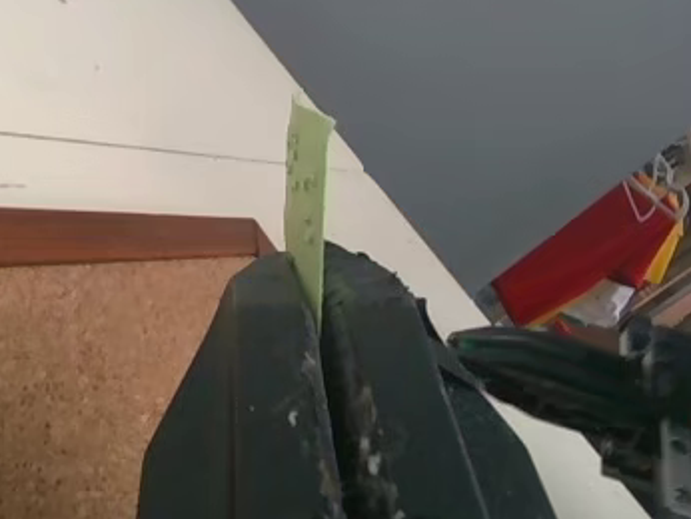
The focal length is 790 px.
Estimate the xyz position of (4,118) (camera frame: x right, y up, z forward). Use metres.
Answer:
(-0.128, 0.053, 0.279)

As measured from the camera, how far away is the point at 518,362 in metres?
0.31

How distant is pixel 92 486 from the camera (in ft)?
0.58

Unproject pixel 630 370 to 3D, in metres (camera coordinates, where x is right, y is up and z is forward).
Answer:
(0.099, -0.039, 0.295)

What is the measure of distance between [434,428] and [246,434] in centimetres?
1.5

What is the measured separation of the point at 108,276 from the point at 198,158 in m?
0.17

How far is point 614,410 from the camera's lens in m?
0.29

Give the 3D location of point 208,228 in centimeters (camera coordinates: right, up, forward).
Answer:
(-5.6, 1.3, 31.7)

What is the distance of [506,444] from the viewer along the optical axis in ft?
0.23

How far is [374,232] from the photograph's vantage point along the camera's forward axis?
607 millimetres

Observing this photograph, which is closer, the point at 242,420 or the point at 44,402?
the point at 242,420

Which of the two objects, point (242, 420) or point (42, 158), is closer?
point (242, 420)

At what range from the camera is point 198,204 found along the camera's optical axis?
1.181 feet

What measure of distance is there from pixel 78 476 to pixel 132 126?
0.22 meters

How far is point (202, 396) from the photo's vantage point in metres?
0.07

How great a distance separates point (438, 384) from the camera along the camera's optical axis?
0.228ft

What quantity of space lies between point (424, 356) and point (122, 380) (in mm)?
155

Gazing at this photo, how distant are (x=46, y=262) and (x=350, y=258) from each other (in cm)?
15.3

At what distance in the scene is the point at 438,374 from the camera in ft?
0.23

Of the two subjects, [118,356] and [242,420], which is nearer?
[242,420]

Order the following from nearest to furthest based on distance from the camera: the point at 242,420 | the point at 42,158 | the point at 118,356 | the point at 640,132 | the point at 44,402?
1. the point at 242,420
2. the point at 44,402
3. the point at 118,356
4. the point at 42,158
5. the point at 640,132

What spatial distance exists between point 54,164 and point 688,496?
24.6 centimetres

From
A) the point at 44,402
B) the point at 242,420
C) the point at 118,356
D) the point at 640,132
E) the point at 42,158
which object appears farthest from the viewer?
the point at 640,132
